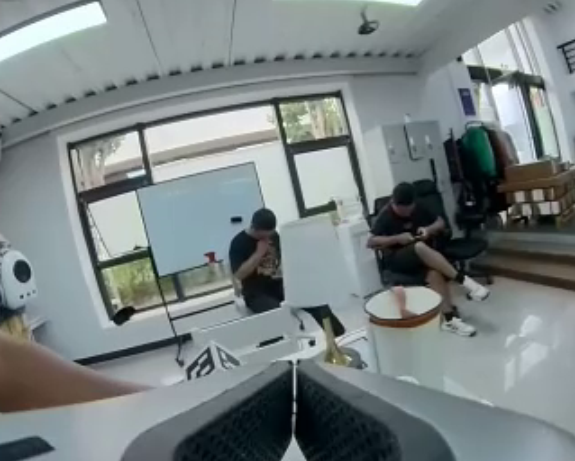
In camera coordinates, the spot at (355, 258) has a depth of 2.854 metres.
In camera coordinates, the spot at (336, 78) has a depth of 3.213 metres.
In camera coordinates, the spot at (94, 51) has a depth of 1.798 metres.
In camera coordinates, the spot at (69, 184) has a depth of 2.633 metres.
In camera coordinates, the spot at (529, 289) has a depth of 2.031 metres.
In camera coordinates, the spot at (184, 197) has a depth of 2.539 metres.
